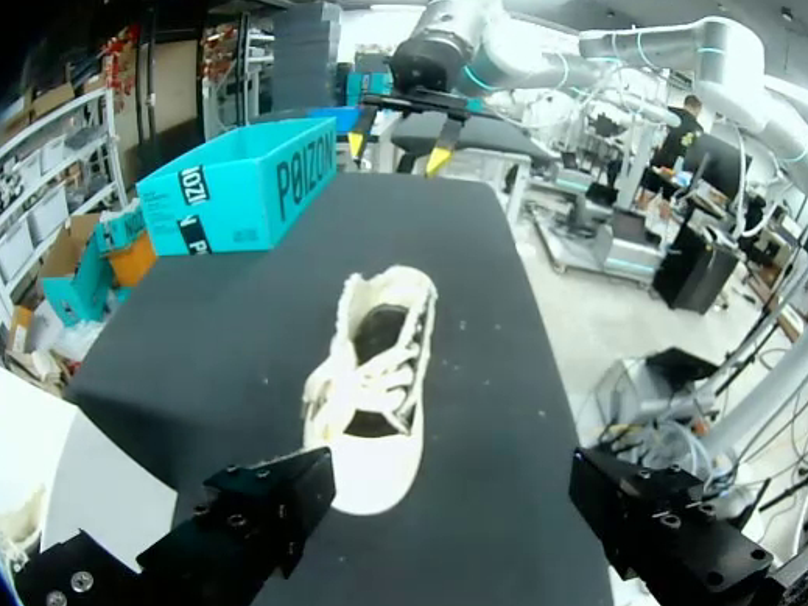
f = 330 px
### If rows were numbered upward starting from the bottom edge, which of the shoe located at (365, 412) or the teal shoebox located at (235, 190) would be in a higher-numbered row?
The teal shoebox.

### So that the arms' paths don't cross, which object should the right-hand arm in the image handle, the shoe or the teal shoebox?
The shoe.

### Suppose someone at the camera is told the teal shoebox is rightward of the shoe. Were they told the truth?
No.

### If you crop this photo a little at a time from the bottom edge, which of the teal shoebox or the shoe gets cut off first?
The shoe.

